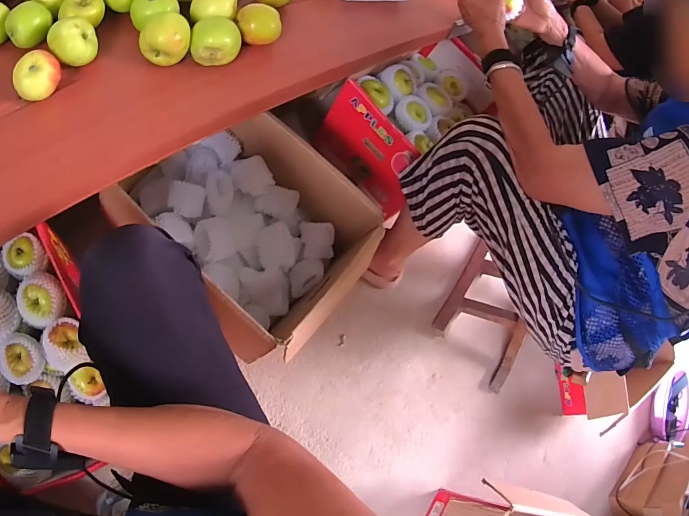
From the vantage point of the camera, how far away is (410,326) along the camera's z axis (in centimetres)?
93.2

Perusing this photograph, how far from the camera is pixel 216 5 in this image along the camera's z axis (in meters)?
0.442

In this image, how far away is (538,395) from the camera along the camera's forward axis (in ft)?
3.441

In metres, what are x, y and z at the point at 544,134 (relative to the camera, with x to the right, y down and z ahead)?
(0.278, -0.153, 0.496)

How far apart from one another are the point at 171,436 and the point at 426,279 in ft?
2.545

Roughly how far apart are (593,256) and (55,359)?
31.60 inches

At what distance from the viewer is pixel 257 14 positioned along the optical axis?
45.2cm

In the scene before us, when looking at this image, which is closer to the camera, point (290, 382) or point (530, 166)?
point (530, 166)

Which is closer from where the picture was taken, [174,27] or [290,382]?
[174,27]

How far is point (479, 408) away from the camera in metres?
0.972

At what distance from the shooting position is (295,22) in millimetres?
547

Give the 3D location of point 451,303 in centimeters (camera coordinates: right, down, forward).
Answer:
(26.0, 11.0, 97.5)

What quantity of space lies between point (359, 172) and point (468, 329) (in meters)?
0.470

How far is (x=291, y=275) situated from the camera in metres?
0.794

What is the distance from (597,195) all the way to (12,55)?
791 millimetres

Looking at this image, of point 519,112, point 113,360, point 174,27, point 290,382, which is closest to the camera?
point 113,360

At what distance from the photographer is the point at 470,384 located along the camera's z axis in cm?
97.3

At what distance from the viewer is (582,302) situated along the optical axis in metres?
0.577

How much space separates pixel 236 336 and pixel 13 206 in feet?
1.195

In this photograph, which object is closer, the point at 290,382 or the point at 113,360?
the point at 113,360

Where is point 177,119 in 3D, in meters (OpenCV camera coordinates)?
(-0.194, -0.164, 0.441)

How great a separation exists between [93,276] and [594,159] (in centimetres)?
57.0

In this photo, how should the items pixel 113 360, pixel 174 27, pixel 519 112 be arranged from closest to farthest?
pixel 113 360
pixel 174 27
pixel 519 112
